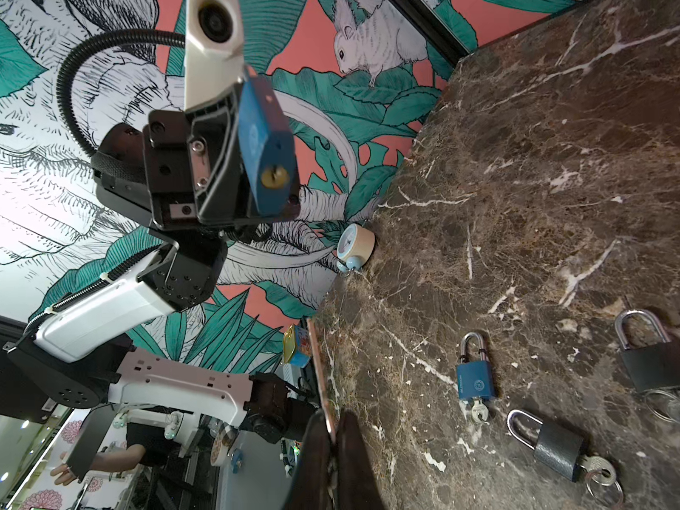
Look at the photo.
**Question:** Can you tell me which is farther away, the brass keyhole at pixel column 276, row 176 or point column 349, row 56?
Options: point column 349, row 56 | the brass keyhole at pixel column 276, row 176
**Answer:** point column 349, row 56

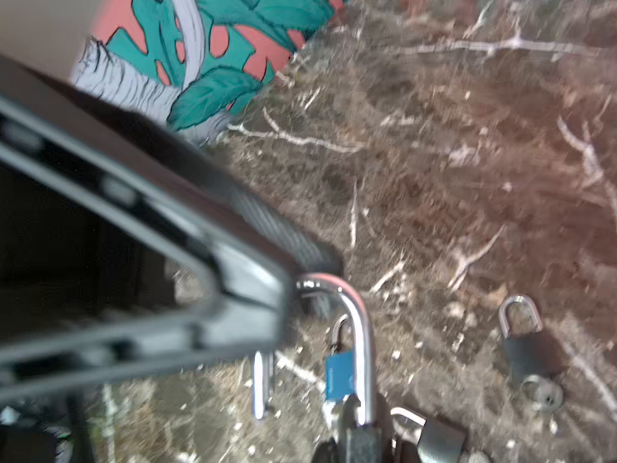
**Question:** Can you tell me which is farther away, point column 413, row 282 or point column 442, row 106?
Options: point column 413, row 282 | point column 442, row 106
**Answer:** point column 442, row 106

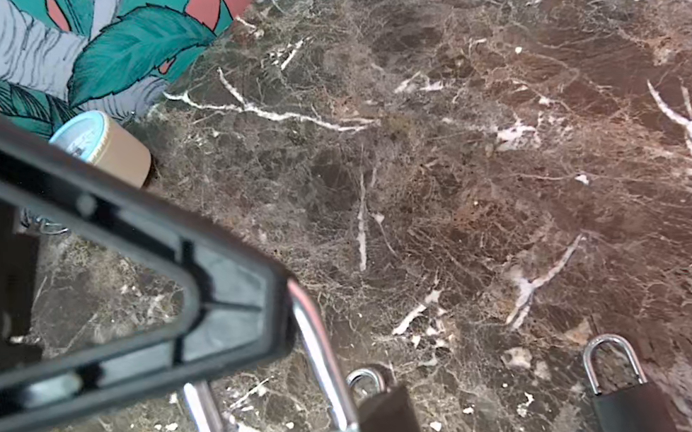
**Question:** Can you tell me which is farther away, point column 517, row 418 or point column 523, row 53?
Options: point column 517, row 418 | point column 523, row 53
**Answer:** point column 523, row 53

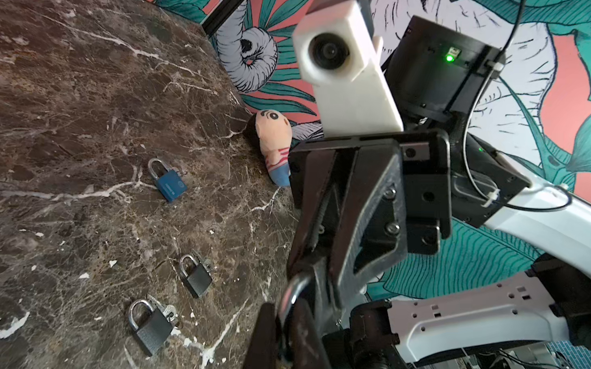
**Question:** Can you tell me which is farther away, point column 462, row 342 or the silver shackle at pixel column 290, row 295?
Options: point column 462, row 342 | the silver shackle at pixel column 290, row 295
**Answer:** point column 462, row 342

